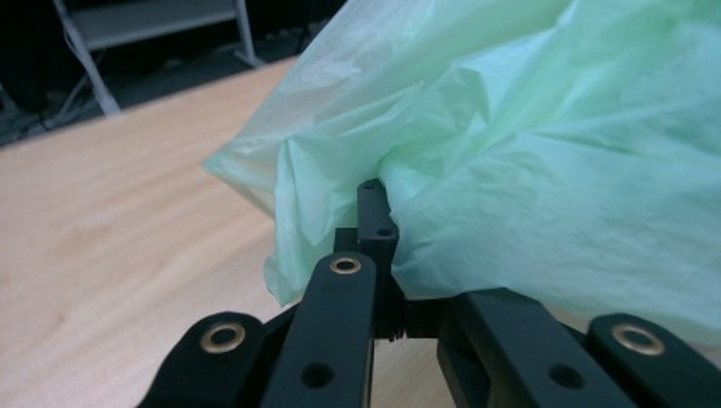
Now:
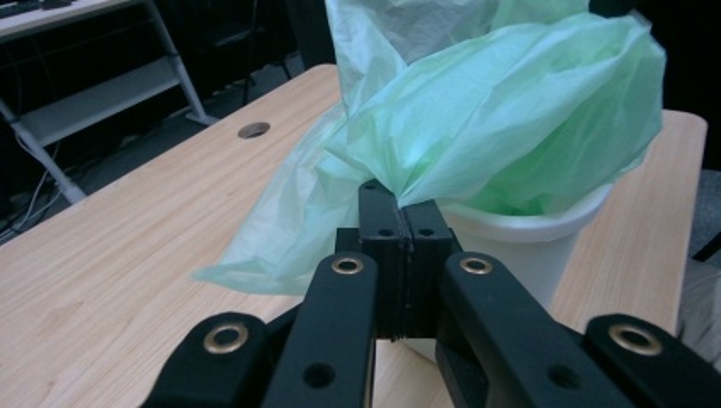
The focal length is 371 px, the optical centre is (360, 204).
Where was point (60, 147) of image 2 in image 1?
[104, 54]
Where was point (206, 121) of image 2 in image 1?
[253, 63]
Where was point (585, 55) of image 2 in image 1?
out of view
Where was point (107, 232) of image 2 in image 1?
[150, 153]
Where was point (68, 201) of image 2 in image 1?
[102, 111]
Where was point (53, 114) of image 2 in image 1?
[105, 19]
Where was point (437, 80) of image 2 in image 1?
out of view
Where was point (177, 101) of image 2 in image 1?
[229, 34]
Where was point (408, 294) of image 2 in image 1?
moved
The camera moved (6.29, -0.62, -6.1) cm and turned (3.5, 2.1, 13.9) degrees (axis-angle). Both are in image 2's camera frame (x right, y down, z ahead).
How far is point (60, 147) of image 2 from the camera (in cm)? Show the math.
Same point in image 1: (104, 54)
Lens distortion: small
Corrected for the turn = (104, 54) rotated by (-3.5, -2.1, -13.9) degrees = (62, 143)
Disparity in y = 143 - 147 = -4 px, too small to triangulate
Estimated depth ~ 181.8 cm
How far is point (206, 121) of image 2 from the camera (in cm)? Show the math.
Same point in image 1: (253, 63)
Lens distortion: small
Corrected for the turn = (253, 63) rotated by (-3.5, -2.1, -13.9) degrees = (212, 118)
Disparity in x = 212 - 206 = 6 px, too small to triangulate
Estimated depth ~ 206.6 cm
